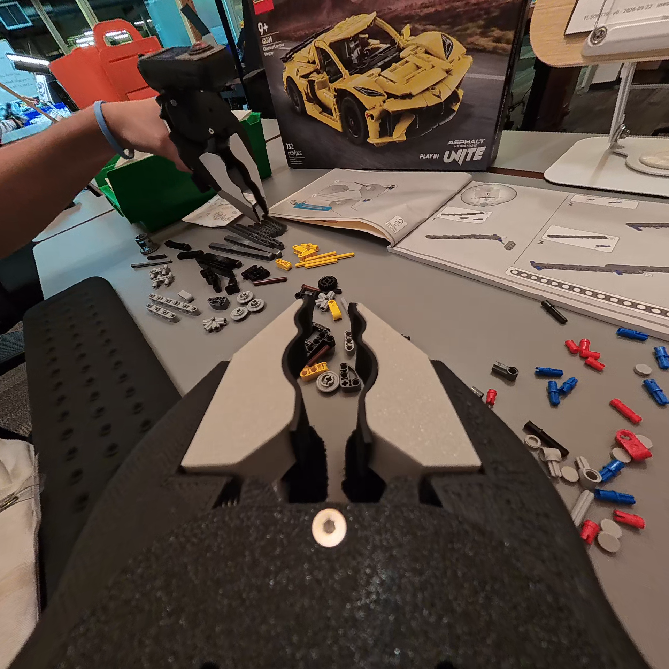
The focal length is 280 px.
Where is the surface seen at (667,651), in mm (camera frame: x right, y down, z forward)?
(132, 126, 112)

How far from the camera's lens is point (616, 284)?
23.3cm

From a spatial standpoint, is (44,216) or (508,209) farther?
(44,216)

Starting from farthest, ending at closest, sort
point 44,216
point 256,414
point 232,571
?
point 44,216
point 256,414
point 232,571

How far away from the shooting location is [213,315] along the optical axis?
308mm

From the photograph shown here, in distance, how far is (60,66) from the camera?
105.5 centimetres

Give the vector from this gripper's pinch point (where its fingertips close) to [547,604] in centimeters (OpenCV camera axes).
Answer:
(3.2, 5.5, -11.1)

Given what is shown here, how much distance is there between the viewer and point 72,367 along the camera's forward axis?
260 mm

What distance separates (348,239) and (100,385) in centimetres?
30.0

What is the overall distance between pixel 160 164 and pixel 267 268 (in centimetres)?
28.0

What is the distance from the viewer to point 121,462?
0.613ft

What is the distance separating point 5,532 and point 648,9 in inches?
24.59

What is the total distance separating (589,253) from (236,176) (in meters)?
0.427

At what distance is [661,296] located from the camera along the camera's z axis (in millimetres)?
216

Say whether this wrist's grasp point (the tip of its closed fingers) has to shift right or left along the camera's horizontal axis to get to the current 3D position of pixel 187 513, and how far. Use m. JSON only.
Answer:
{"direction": "left", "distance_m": 0.028}

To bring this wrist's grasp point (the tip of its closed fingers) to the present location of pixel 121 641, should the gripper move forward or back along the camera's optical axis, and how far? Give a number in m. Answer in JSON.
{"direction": "back", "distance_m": 0.114}

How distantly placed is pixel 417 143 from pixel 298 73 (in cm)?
22.8

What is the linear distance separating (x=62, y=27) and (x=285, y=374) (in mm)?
7991

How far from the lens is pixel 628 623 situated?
118 millimetres

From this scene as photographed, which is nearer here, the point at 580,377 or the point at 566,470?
the point at 566,470

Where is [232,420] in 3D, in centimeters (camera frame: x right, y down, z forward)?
(-2.7, 2.3, 7.4)

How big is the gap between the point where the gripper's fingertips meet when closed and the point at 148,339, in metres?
0.249

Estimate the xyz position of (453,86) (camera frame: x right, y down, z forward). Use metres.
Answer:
(0.157, -0.327, 0.371)

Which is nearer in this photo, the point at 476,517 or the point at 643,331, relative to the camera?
the point at 476,517

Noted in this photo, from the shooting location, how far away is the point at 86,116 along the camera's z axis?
33.5 cm

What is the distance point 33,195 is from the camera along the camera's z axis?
344 millimetres

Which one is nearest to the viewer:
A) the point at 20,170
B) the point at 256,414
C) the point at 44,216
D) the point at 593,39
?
the point at 256,414
